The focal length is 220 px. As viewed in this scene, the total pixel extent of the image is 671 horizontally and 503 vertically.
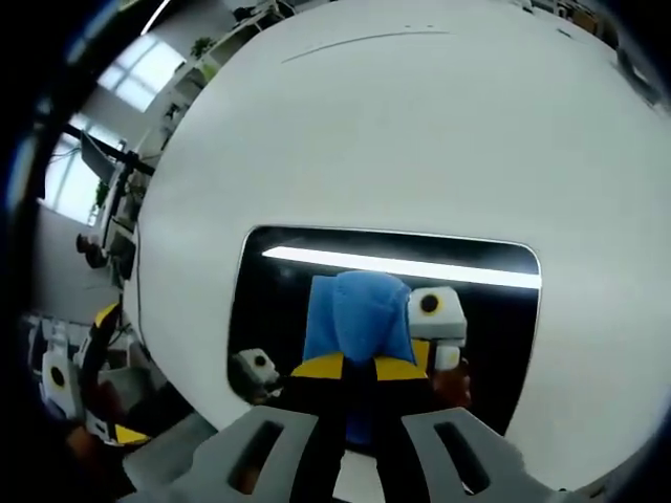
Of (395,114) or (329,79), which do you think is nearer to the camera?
(395,114)

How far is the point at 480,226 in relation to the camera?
0.124 meters

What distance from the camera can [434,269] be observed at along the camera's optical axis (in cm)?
12.6

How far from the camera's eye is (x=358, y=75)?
197 millimetres

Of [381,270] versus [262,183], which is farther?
[262,183]

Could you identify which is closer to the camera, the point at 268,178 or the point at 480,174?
the point at 480,174

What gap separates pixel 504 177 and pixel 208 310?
0.295 metres

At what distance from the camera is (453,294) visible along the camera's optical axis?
4.55 inches

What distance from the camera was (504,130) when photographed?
12.7 cm

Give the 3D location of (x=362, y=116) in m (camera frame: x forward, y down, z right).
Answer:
(0.178, -0.130, 0.013)

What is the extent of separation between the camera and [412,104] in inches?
6.39

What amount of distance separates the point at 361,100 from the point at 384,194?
0.119 metres

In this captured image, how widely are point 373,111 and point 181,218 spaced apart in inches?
11.77

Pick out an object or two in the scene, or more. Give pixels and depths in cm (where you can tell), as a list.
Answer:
- white table [419, 126]: 15.5 cm
- folded blue cloth [356, 315]: 10.1 cm
- dark rectangular mirror [493, 315]

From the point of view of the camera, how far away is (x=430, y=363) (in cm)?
10.5

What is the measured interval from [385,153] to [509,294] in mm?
135

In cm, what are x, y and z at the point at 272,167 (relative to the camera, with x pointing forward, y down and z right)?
(20.3, -9.0, -7.8)

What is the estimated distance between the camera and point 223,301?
18.9 centimetres
